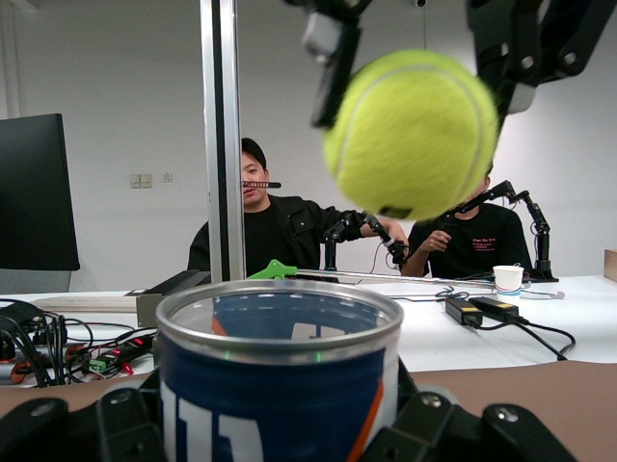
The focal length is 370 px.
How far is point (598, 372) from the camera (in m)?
0.52
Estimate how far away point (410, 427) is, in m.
0.10
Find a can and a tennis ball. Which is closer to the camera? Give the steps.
Can: pixel (280, 370), depth: about 8.8 cm
Tennis ball: pixel (410, 143), depth: about 21.4 cm
Depths: 8.8 < 21.4
Closer to the camera: can
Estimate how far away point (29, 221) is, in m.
0.77
